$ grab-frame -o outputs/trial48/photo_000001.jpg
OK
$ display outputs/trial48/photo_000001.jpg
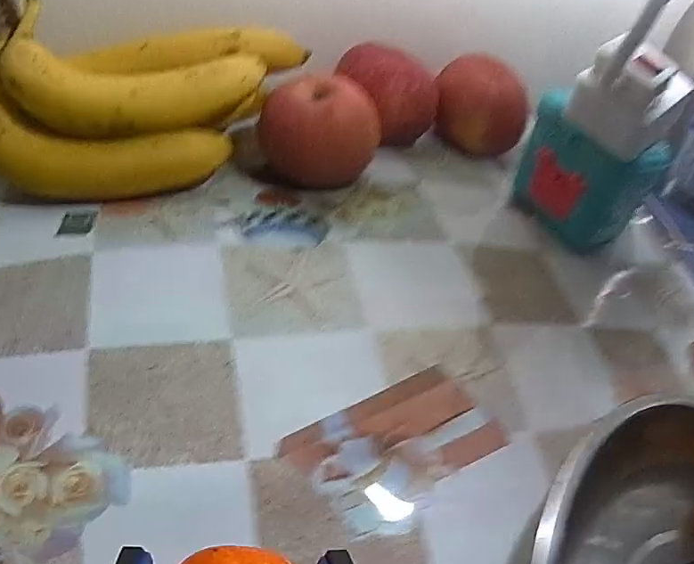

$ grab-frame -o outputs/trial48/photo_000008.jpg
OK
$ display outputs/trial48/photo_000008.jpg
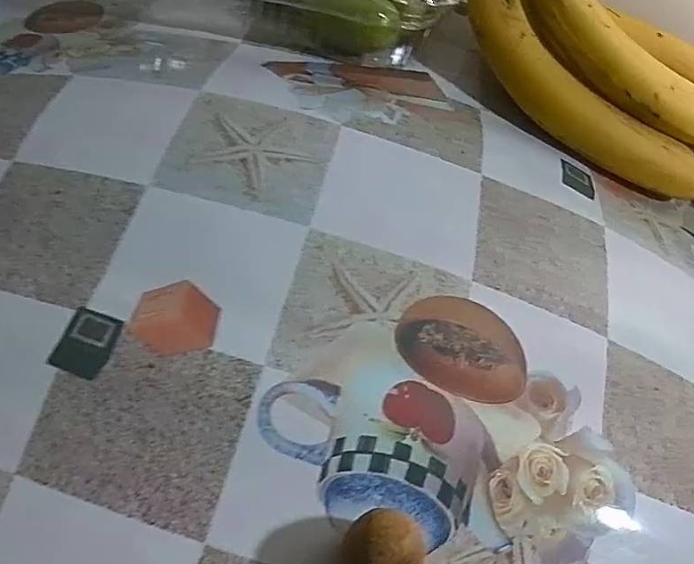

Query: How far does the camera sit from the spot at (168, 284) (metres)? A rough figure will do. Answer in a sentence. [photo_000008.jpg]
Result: It's about 0.19 meters away.
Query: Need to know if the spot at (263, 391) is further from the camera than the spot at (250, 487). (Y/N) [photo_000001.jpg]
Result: Y
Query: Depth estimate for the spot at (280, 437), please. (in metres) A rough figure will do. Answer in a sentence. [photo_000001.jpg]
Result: The depth is 0.21 meters.
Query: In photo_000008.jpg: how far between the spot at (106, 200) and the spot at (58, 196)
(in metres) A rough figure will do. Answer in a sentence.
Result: They're about 0.02 meters apart.
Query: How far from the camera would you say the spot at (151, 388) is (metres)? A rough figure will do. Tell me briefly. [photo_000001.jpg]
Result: About 0.22 meters from the camera.
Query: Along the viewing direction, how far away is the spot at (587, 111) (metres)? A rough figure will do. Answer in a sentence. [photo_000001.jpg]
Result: Its depth is about 0.28 meters.
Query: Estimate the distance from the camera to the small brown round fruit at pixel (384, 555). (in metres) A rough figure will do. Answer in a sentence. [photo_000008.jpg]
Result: It's 0.13 meters away.
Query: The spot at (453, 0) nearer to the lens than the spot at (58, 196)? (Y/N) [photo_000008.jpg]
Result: N
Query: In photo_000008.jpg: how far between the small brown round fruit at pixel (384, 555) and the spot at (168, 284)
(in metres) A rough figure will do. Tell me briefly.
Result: Around 0.12 meters, point to point.
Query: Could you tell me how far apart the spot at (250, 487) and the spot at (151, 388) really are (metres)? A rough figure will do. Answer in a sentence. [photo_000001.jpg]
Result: It comes to 0.06 meters.
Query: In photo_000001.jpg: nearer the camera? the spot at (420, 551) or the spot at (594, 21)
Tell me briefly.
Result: The spot at (420, 551).
